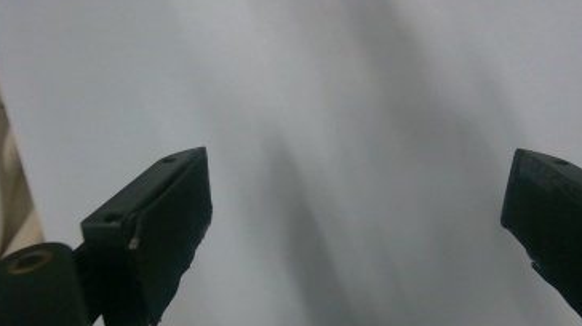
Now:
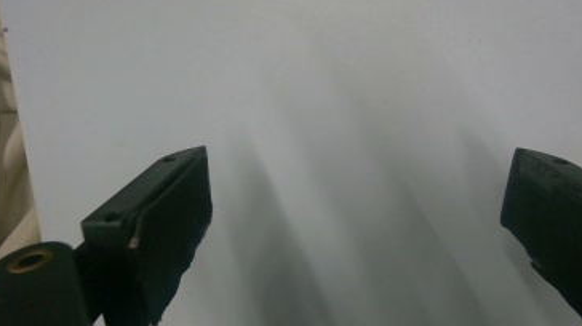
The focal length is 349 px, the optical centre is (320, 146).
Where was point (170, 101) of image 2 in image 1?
hidden
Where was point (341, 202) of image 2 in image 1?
[318, 276]
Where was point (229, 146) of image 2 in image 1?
[224, 213]
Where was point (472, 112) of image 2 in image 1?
[446, 202]
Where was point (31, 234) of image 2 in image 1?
[38, 233]
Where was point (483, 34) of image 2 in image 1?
[476, 118]
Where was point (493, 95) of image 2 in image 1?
[469, 186]
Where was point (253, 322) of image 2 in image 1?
out of view
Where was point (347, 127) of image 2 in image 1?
[333, 205]
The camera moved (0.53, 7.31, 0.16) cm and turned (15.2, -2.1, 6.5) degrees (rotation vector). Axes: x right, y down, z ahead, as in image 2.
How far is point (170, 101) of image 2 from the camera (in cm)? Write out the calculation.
Match in image 1: hidden, so can't triangulate
Depth ≈ 14.7 cm
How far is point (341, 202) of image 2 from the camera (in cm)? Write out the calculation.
Match in image 1: (318, 276)
Lens distortion: small
Without the rotation = (318, 276) rotated by (-15.2, 2.1, -6.5) degrees = (354, 395)
Shift in y = 395 − 202 = 193 px
Pixels from centre = 395 − 146 = 249 px
Depth = (focal length × move down − pixels from centre × move ahead) / shift = (349 × 7.31 − 249 × 0.16) / 193 = (2551.19 − 39.84) / 193 = 2511.35 / 193 = 13.0 cm
